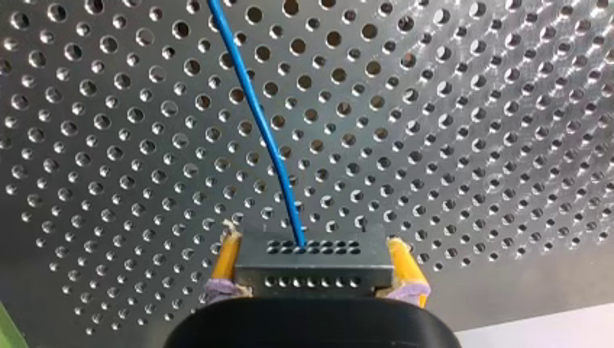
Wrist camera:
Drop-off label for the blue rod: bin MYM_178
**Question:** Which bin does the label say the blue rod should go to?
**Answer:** MYM_178

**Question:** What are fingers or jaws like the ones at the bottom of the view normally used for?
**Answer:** They are normally used for gripping and holding objects.

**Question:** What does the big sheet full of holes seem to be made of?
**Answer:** Shiny grey metal

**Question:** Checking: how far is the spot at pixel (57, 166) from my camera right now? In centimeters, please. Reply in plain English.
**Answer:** I'd estimate 25.5 cm.

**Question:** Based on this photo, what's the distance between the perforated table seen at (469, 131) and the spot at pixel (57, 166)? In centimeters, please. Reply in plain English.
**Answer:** About 24.1 cm.

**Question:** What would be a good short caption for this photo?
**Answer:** Blue rod against a perforated panel

